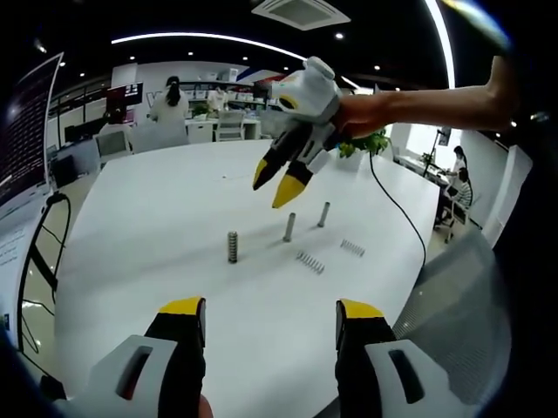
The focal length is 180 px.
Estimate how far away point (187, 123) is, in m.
2.426
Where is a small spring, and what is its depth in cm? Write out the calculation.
Position in the image: (302, 257)
Edges: (298, 253), (323, 271)
Size in pixels = √((323 - 298)² + (271 - 253)²) = 31 px
Physical size ≈ 5.5 cm
Depth = focal length · physical size / size in pixels = 180 · 5.5 / 31 = 31.9 cm
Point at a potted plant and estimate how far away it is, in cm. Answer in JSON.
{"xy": [353, 150], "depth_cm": 80.9}
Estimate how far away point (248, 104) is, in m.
4.785
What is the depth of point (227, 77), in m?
4.203
